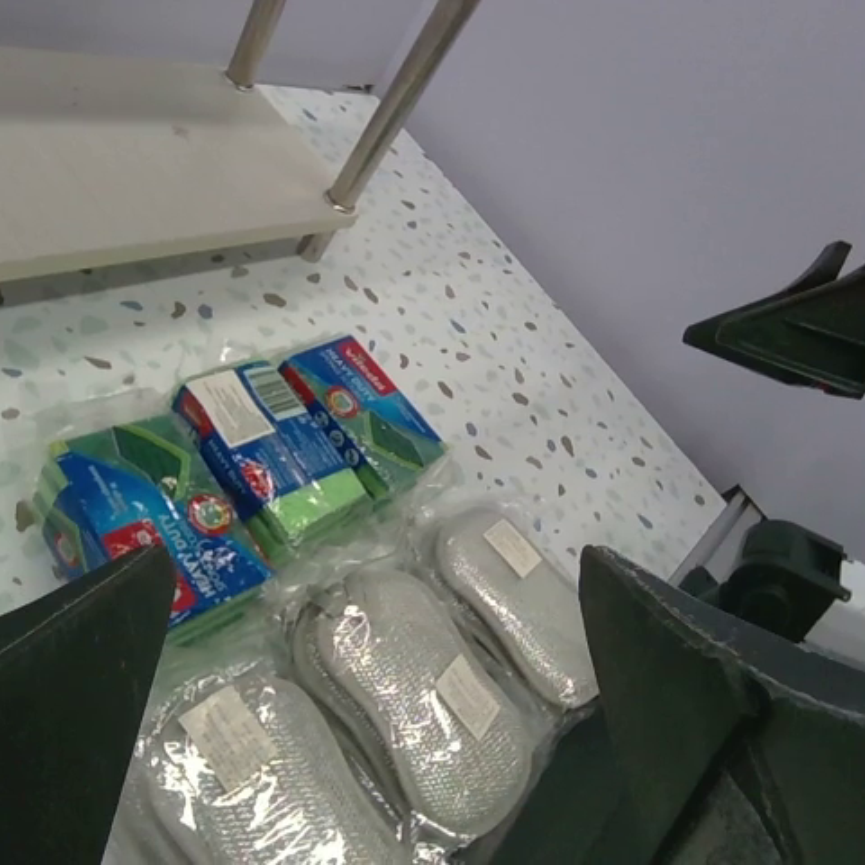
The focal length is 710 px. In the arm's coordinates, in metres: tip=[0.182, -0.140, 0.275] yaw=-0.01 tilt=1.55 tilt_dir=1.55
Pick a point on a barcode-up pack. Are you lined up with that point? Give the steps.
Barcode-up pack: pixel (294, 491)
Going straight down, the gripper lands at: (128, 786)
Offset right in the picture ~ 0.054 m
Offset up in the picture ~ 0.167 m
Picture right, in the arm's axes = (cos(yaw), sin(yaw)) = (cos(-0.01), sin(-0.01)) = (1.000, -0.010)
Picture up, in the arm's axes = (-sin(yaw), cos(yaw)) = (0.010, 1.000)
Move = offset right * picture right + offset up * picture up = 0.054 * (1.000, -0.010) + 0.167 * (0.010, 1.000) = (0.056, 0.166) m
Goal = tip + move = (0.182, -0.140) + (0.056, 0.166) = (0.238, 0.026) m
Distance to move = sqrt(0.056**2 + 0.166**2) = 0.175 m
Lined up (within 0.02 m)? 0.175 >= 0.02, so no
